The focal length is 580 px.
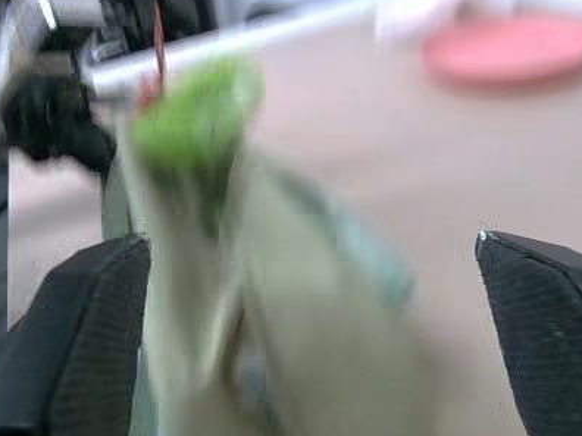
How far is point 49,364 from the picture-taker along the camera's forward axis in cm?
6.1

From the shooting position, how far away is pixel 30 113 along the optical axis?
34.5 cm

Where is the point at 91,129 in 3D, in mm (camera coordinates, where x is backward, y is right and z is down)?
(-354, -125, -55)

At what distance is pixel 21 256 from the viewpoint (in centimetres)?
49.1

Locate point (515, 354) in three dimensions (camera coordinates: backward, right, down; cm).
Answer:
(-9.2, 3.5, 2.1)

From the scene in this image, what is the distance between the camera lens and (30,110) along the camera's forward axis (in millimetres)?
344

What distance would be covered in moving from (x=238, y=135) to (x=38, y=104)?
0.580 feet

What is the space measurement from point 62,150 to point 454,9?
63.3 centimetres

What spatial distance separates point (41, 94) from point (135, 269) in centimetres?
29.5

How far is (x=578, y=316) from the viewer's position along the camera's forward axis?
7.4cm

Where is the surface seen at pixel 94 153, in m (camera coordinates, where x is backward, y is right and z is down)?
(-0.343, -0.119, -0.039)

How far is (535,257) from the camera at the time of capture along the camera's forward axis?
85 mm

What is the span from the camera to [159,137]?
0.231 meters

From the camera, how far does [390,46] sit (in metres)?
0.787

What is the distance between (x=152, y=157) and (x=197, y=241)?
0.041 metres

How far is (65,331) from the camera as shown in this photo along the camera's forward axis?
0.215 ft

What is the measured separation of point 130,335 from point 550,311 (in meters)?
0.060
